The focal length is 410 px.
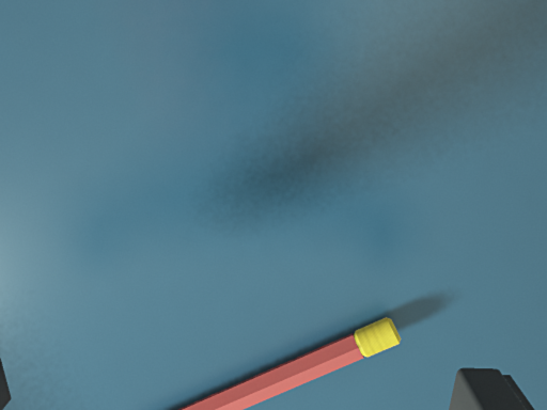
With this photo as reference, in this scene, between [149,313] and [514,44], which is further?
[149,313]

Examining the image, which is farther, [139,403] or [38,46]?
[139,403]

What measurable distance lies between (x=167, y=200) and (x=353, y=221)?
0.160ft

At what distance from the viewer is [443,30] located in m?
0.09

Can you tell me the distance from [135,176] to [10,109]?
0.106ft

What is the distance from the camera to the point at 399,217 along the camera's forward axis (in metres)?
0.11

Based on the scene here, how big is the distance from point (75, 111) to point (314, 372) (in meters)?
0.09

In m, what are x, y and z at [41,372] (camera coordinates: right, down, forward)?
(-0.070, 0.050, 0.122)

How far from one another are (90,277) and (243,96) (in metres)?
0.06

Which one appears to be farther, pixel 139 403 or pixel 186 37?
pixel 139 403

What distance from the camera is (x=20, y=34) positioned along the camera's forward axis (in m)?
0.09

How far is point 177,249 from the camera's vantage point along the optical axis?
4.33 inches

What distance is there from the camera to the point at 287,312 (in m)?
0.12

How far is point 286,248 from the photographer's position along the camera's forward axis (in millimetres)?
110

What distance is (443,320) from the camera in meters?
0.12

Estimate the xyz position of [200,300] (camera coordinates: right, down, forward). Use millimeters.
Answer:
(-21, 27, 115)

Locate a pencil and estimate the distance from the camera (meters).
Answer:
(302,368), 0.116 meters

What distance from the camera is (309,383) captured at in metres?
0.13
